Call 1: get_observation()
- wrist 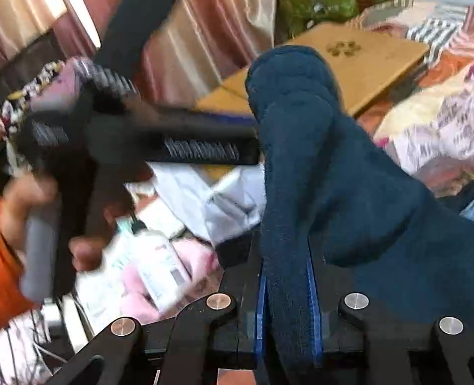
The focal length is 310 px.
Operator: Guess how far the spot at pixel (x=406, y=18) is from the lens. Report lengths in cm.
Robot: 64.5 cm.
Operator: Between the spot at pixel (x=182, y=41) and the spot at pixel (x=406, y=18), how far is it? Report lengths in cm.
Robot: 95.7 cm.
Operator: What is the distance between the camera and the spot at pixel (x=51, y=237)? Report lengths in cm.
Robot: 15.6 cm.
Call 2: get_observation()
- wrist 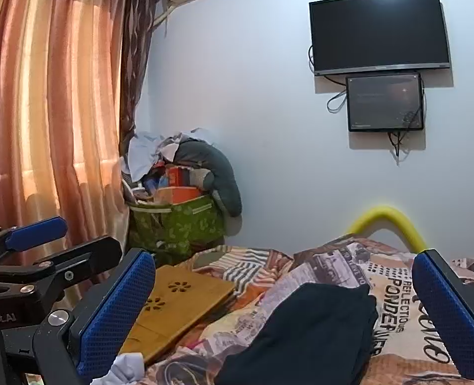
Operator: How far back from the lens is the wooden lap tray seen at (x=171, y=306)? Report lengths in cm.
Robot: 87.1 cm.
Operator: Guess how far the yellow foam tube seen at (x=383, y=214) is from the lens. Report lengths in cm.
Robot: 148.1 cm.
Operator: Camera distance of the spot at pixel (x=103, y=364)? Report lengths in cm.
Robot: 8.3 cm.
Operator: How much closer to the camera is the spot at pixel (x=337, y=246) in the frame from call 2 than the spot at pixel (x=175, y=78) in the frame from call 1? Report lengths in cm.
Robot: 38.6 cm.
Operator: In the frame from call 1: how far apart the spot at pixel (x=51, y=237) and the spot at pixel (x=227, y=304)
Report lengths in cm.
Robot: 13.1 cm.
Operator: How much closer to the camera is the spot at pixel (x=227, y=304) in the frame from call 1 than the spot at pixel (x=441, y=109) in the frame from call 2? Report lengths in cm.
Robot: 115.5 cm.
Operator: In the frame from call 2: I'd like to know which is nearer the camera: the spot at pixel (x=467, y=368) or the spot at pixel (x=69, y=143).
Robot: The spot at pixel (x=467, y=368).
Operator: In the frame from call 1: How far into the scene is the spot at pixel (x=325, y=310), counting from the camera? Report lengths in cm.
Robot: 7.4 cm.
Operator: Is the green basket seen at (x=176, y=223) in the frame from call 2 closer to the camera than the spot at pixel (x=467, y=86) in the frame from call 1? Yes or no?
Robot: No.
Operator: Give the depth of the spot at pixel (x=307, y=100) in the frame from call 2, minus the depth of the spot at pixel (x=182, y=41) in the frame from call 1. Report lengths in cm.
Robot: 35.7 cm.
